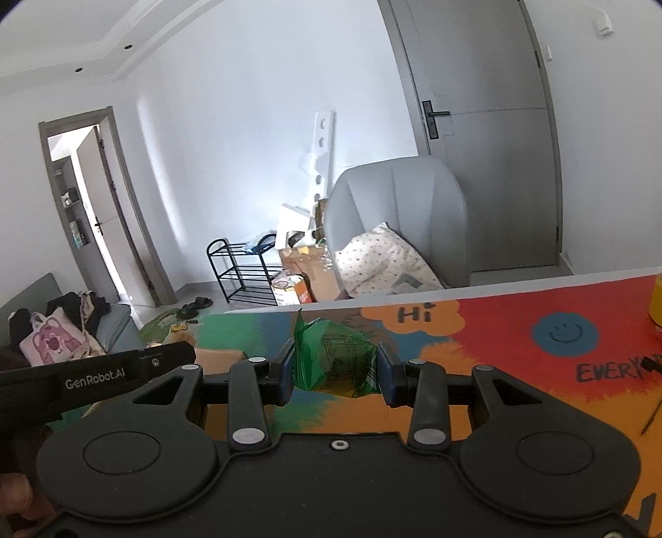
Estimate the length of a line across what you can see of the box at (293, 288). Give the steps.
Physical size ≈ 21.4 cm
Edge pixels: (274, 295), (306, 284)
Size in pixels = √((306 - 274)² + (295 - 284)²) = 34 px
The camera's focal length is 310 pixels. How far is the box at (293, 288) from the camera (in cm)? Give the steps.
Distance = focal length · physical size / size in pixels = 310 · 21.4 / 34 = 195.1 cm
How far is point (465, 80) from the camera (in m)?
1.41
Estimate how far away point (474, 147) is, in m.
1.58
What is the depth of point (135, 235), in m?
2.47
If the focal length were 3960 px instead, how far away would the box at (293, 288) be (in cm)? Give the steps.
Distance = focal length · physical size / size in pixels = 3960 · 21.4 / 34 = 2492.5 cm
